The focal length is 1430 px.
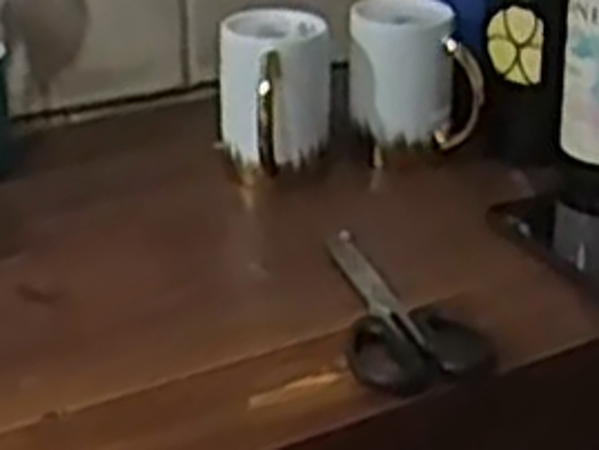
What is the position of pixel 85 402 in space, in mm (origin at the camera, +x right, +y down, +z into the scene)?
(-101, 84, 718)

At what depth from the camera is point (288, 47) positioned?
894mm

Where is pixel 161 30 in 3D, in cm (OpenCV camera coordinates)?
(-9.7, -13.9, 104.1)

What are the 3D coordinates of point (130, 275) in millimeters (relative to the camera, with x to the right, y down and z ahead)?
(-97, 29, 866)

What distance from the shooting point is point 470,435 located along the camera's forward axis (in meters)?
0.975

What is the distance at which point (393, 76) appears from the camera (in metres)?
0.924

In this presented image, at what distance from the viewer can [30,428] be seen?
0.699 metres

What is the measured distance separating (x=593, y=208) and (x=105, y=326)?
1.017 ft

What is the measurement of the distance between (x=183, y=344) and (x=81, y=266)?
129 millimetres

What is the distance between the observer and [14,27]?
3.251ft

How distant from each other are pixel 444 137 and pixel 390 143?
36 mm

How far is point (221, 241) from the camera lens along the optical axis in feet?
2.940

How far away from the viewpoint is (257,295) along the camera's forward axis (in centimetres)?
82.8

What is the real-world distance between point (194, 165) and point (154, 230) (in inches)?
2.54

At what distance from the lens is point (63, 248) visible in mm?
889

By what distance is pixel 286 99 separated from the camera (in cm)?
89.6

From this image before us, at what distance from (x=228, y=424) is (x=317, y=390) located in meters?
0.046
